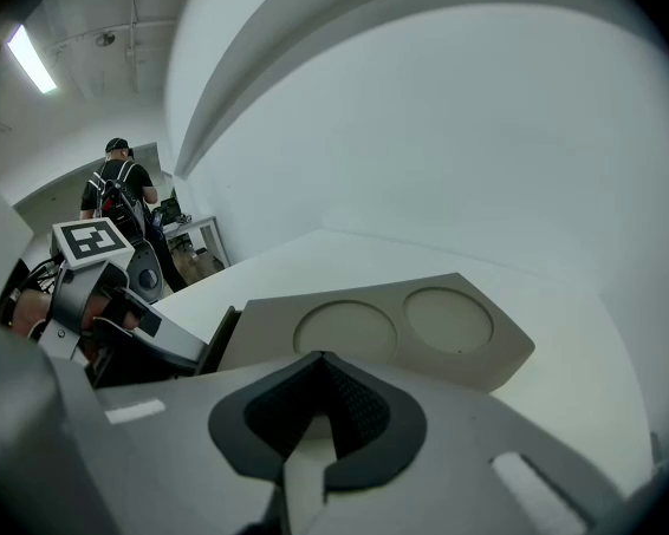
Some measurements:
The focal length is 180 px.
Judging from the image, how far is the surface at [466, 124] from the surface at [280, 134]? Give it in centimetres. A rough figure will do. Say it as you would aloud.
fifty-eight centimetres
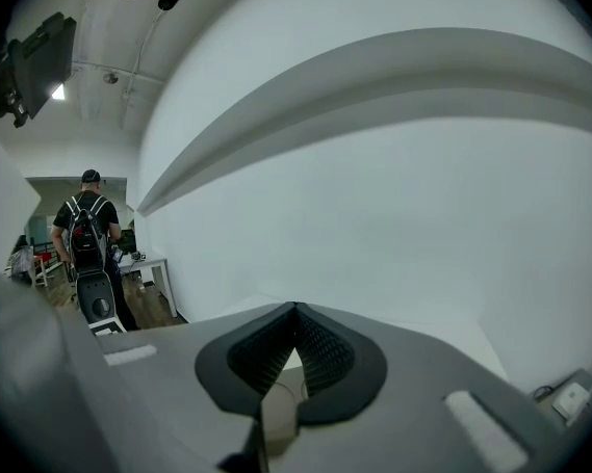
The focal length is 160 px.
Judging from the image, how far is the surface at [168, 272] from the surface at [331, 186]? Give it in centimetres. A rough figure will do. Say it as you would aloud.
one hundred ninety-five centimetres
